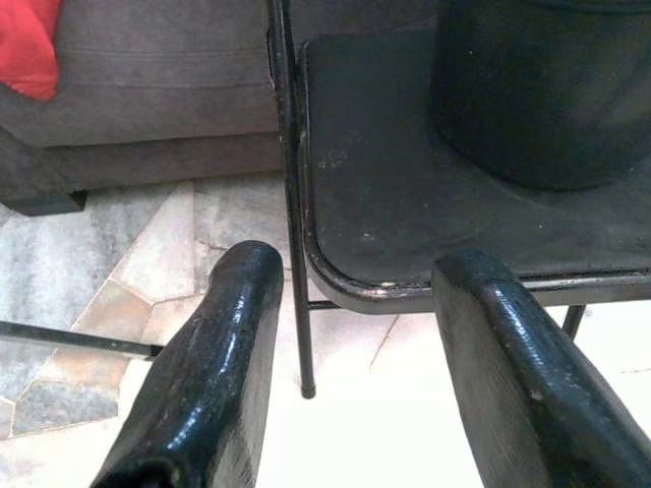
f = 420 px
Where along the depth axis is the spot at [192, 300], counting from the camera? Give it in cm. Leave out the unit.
79.1

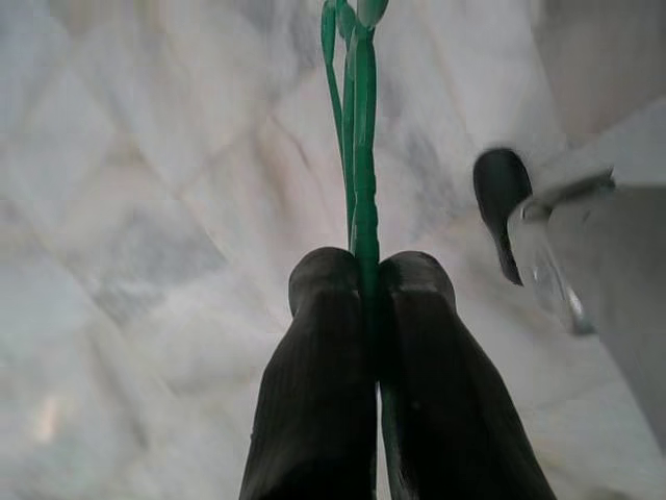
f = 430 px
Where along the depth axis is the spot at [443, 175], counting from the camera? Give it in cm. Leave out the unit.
58.5

